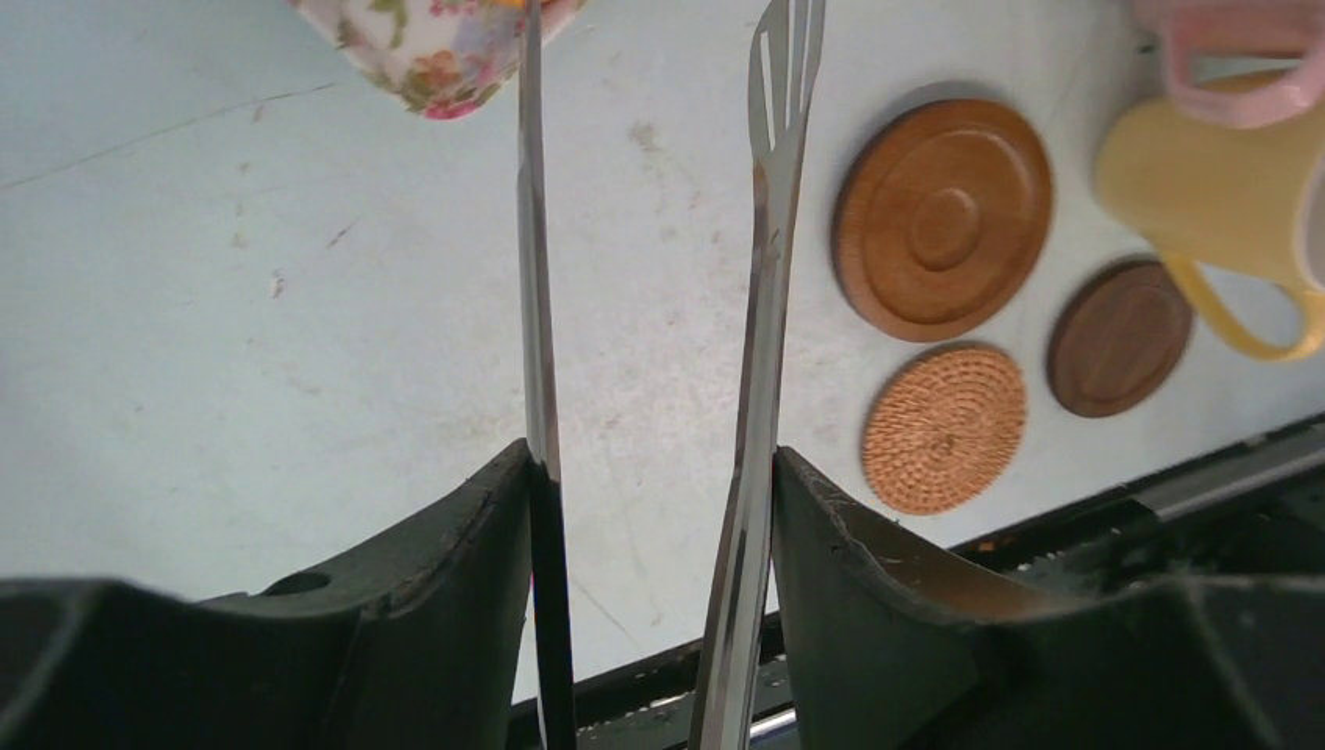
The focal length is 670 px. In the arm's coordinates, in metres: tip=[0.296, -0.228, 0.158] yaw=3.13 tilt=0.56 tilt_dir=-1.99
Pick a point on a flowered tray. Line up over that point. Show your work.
Flowered tray: at (435, 47)
Where the gripper would land: (577, 292)
Offset right in the image ≈ -0.046 m
Offset up in the image ≈ 0.092 m
Image right, in the arm's axes = (cos(yaw), sin(yaw)) = (cos(3.13), sin(3.13)) = (-1.000, 0.012)
Image up, in the arm's axes = (-sin(yaw), cos(yaw)) = (-0.012, -1.000)
Move = offset right * image right + offset up * image up = -0.046 * (-1.000, 0.012) + 0.092 * (-0.012, -1.000) = (0.045, -0.093) m
New position = tip + move = (0.296, -0.228) + (0.045, -0.093) = (0.341, -0.321) m
Length of the move = sqrt(0.045^2 + (-0.093)^2) = 0.103 m
Lined up before moving (within 0.02 m)? 0.103 >= 0.02, so no
